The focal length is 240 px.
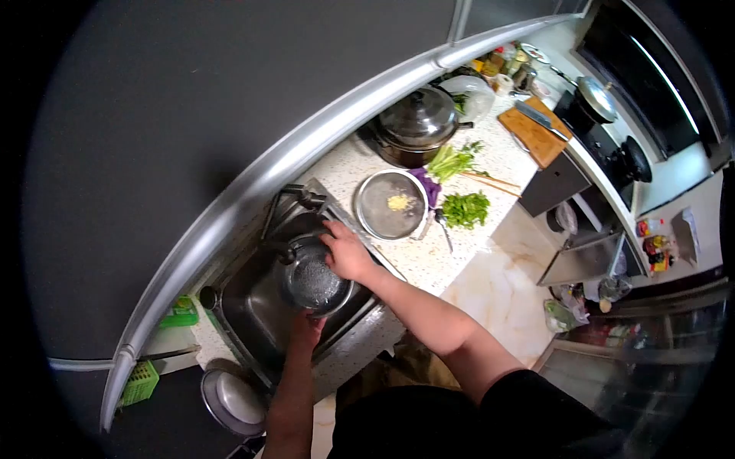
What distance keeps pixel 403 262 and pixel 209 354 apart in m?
0.76

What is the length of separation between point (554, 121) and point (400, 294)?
3.690 feet

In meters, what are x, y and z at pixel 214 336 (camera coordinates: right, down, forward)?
(-0.573, 0.397, 0.589)

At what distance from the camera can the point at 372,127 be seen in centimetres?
66.5

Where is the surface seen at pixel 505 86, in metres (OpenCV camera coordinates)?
(0.570, -0.618, 0.839)

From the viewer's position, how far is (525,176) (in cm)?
77.5

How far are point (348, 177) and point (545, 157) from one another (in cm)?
81.9

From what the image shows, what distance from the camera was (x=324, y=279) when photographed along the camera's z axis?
652mm

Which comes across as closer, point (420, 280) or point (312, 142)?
point (312, 142)

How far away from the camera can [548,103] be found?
89.5 centimetres

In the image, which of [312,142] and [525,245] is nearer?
[312,142]

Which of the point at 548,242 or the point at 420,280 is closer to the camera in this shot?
the point at 420,280

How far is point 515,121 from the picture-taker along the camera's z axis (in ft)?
2.79

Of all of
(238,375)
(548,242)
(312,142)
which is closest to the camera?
(312,142)

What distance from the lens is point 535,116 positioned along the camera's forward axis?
855mm

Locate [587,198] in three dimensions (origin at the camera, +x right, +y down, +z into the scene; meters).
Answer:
(1.295, -0.145, 1.045)

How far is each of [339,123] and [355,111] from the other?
0.02 metres

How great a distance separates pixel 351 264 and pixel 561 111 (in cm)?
128.9

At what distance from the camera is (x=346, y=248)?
48.3 cm

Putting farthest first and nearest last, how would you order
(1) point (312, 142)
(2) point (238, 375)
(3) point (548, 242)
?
(3) point (548, 242) → (2) point (238, 375) → (1) point (312, 142)

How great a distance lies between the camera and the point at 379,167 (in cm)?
76.6

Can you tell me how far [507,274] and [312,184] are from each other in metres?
1.39

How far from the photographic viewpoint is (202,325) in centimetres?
59.9
